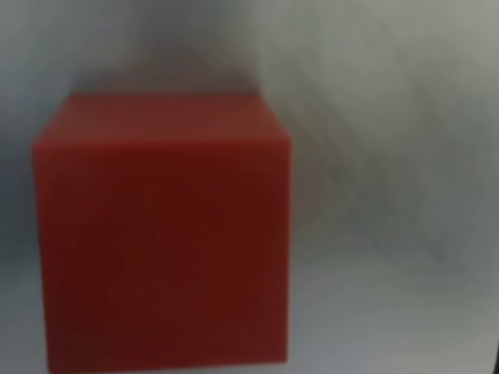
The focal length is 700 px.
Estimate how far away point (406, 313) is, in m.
0.16
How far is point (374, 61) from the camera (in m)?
0.14
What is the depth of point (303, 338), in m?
0.16
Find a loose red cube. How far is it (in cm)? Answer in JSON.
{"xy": [161, 232], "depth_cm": 11.3}
